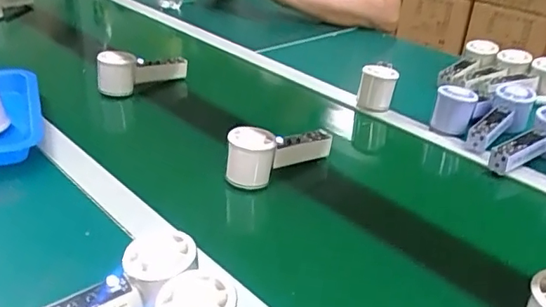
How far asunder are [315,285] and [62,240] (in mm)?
313

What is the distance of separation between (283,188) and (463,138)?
310 mm

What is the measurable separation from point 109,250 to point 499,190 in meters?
0.53

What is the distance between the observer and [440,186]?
0.84 meters

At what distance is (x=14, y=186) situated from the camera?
0.61m

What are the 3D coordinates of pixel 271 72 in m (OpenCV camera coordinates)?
(-0.002, -0.161, 1.067)

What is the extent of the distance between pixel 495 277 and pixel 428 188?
0.25 metres

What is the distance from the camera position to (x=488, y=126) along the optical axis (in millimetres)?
757

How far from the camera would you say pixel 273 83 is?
112.4 cm

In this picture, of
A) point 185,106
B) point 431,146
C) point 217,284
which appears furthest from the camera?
point 185,106

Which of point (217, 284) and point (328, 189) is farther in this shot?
point (328, 189)

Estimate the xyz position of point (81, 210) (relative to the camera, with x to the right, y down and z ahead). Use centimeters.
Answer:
(-20.7, 6.2, 57.8)

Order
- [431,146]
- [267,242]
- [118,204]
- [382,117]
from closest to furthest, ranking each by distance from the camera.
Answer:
[118,204] → [267,242] → [431,146] → [382,117]

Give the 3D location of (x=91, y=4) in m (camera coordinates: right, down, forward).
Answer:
(-0.599, -0.493, 1.771)

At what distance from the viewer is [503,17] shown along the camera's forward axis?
8.703 feet

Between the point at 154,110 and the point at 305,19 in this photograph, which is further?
the point at 305,19

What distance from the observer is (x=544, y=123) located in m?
0.73

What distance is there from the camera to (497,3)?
8.487ft

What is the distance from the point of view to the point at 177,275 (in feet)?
1.32

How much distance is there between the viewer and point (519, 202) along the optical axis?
73.8cm

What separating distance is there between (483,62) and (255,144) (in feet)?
1.74

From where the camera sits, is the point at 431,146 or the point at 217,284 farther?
the point at 431,146

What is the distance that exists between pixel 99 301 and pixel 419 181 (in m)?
0.58
